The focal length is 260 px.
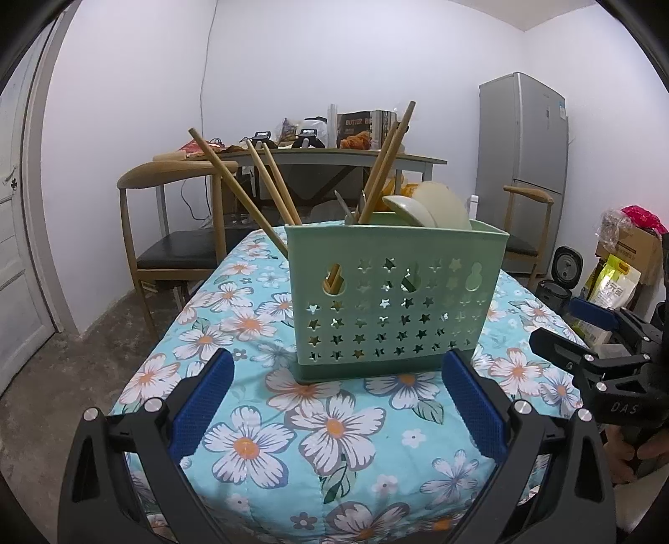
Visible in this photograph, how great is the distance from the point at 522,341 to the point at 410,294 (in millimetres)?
204

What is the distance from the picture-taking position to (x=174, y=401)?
6.9 cm

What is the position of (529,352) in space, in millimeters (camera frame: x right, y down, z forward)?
(238, 86, 241)

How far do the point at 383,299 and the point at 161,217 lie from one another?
1121 mm

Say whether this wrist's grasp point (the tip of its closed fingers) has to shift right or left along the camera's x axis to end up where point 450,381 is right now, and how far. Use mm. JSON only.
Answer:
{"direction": "right", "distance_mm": 52}

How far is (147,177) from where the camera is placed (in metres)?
0.48

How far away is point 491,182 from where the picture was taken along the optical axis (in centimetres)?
172.6

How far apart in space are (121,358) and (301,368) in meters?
1.08

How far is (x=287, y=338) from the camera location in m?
0.28

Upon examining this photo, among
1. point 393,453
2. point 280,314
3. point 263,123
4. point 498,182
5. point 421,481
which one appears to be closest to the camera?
point 421,481

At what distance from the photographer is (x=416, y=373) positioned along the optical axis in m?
0.22

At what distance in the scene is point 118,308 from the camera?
1099mm

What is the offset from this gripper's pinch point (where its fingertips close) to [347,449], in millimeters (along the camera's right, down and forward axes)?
(9, 85, 26)

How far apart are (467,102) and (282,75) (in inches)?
64.61

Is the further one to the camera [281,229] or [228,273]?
[281,229]

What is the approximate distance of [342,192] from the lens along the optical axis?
1782 mm

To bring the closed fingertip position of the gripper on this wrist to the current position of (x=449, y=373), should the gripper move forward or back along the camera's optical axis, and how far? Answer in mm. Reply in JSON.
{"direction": "back", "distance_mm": 26}

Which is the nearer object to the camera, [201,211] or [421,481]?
[421,481]

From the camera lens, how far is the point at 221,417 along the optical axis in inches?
6.70

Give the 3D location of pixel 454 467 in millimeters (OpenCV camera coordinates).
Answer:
(86, 133, 134)

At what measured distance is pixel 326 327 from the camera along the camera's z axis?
7.95 inches

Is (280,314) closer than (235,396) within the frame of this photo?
No

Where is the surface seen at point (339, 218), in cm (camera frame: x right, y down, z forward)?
(2.5, -36.7, 145.2)

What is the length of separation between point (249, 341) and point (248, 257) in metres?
0.24

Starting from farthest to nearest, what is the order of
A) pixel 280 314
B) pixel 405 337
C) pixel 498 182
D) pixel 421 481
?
pixel 498 182 > pixel 280 314 > pixel 405 337 > pixel 421 481

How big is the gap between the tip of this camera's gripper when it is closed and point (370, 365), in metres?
0.10

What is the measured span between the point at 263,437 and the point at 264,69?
2.50 m
